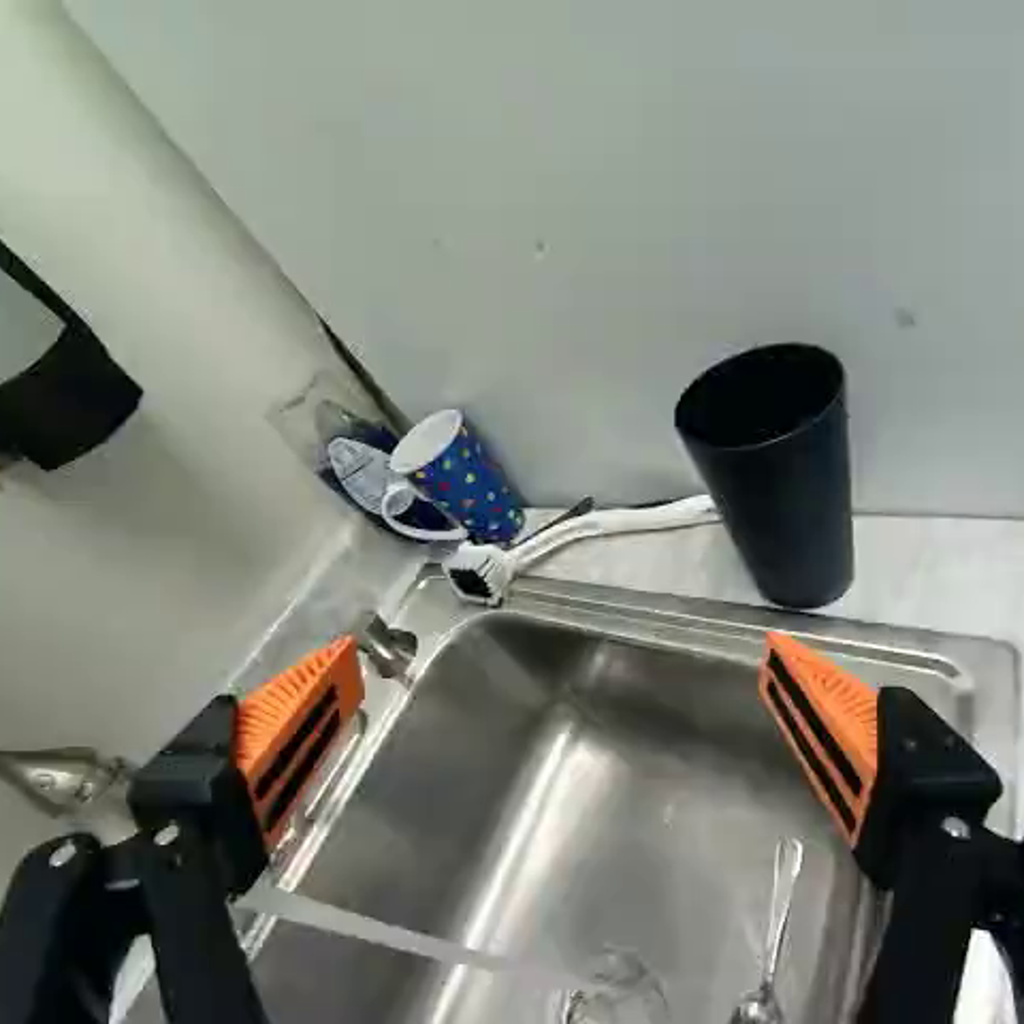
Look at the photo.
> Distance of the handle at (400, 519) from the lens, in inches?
21.4 in.
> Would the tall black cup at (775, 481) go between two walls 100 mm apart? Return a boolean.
True
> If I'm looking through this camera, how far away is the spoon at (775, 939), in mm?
418 mm.
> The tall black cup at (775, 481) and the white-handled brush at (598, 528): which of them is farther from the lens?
The white-handled brush.
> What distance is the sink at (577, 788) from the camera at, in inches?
22.5 in.
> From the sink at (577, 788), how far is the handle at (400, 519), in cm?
35.7 cm.
